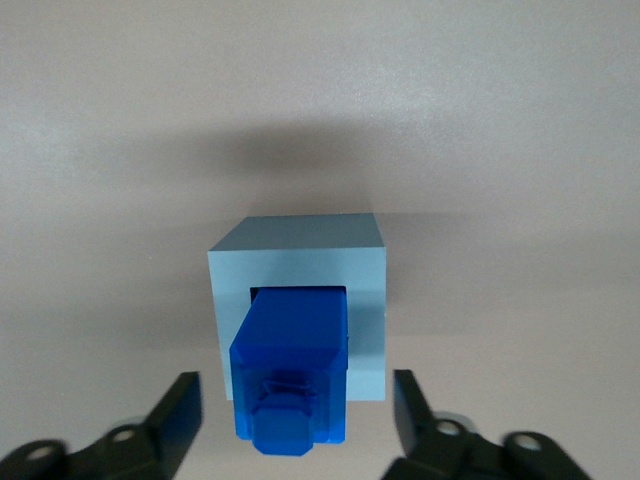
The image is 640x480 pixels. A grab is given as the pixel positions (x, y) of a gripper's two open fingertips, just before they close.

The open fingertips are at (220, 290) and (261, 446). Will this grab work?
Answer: Yes

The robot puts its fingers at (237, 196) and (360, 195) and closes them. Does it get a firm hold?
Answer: No

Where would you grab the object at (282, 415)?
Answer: [[201, 396], [391, 384]]

